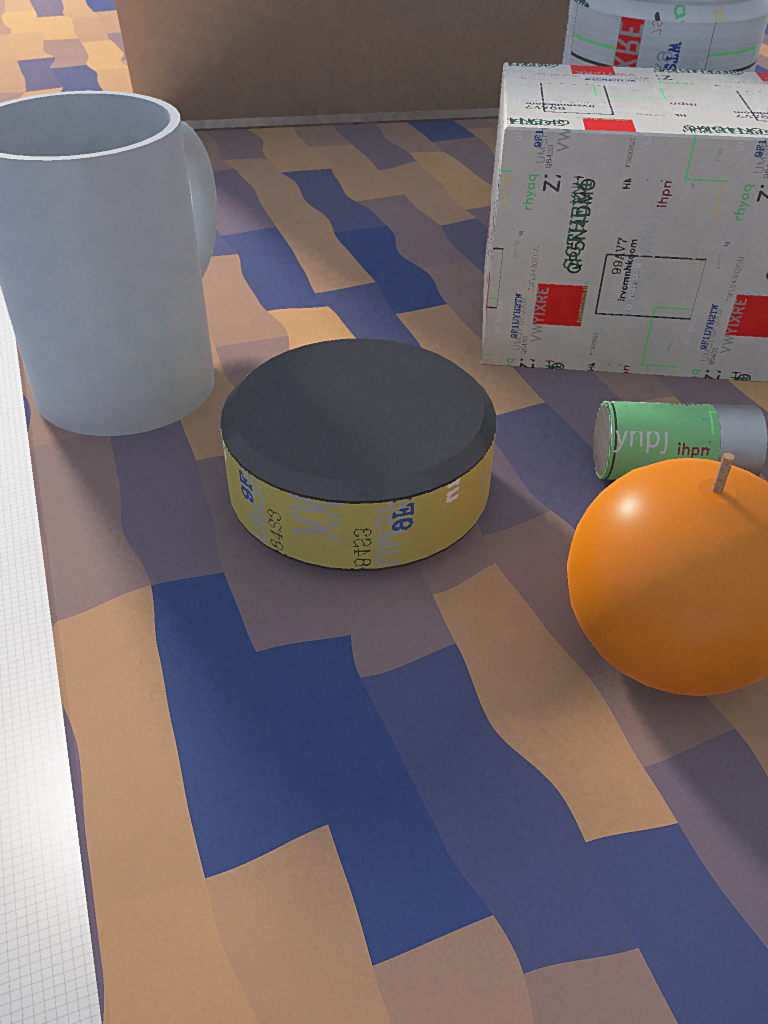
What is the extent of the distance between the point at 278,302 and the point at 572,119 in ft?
0.491

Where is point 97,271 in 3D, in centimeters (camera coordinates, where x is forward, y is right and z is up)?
(27.3, -8.9, 7.5)

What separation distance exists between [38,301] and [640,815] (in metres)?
0.232

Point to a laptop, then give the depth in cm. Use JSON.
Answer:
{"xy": [333, 58], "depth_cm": 53.3}

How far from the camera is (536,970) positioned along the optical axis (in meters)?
0.177

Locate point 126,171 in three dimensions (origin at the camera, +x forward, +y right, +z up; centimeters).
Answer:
(25.9, -7.6, 10.1)

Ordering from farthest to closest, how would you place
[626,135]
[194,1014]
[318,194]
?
[318,194]
[626,135]
[194,1014]

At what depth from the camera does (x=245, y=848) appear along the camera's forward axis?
0.196 meters

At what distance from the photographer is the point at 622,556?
0.204m

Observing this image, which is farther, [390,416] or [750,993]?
[390,416]

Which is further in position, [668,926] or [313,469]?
[313,469]

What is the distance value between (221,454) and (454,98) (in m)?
0.379

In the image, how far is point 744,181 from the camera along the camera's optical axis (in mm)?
295

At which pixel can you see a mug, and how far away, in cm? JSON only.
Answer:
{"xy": [107, 258], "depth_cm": 27.1}

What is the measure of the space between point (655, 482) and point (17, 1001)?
1027 millimetres

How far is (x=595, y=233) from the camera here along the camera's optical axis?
312 mm

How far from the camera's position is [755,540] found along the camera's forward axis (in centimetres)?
19.7

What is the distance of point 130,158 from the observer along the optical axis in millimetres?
258

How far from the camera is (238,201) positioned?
47.6 centimetres
